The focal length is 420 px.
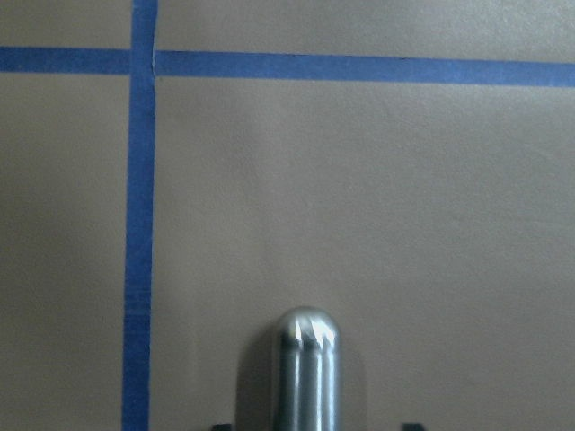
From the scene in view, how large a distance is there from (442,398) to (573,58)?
0.472ft

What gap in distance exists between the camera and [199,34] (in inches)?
6.25

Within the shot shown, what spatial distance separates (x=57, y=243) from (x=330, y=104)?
11.4 centimetres

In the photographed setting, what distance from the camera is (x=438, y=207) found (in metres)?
0.161

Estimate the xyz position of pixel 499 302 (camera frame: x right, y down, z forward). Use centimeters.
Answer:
(8.1, 3.2, 16.1)

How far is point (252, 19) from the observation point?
160mm

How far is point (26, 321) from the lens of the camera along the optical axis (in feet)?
0.495

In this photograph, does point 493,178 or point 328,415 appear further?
point 493,178

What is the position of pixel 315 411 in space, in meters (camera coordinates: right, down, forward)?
(0.009, 0.065, 0.141)

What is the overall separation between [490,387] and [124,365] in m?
0.138

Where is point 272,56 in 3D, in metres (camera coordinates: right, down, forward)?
(-0.006, -0.062, 0.160)

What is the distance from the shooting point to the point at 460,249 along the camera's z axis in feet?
0.527

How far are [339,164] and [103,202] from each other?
0.089 metres

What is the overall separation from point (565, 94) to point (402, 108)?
0.067 m

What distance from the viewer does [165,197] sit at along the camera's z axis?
0.510 ft

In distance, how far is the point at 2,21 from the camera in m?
0.155

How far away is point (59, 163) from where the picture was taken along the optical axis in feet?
0.505

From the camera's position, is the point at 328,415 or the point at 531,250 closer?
the point at 328,415

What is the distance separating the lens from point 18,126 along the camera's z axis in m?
0.154

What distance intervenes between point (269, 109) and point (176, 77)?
1.46 inches
